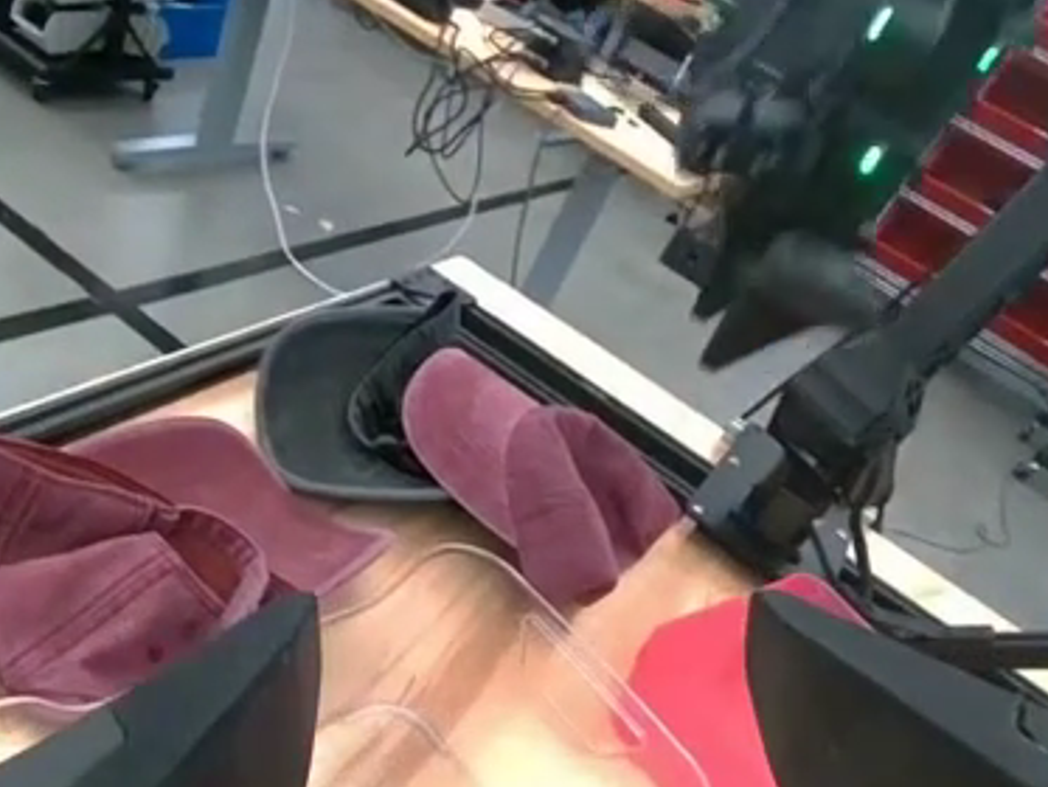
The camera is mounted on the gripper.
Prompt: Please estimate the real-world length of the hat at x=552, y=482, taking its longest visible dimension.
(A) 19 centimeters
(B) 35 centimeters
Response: A

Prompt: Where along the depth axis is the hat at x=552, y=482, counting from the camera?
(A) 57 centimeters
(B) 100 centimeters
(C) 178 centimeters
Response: A

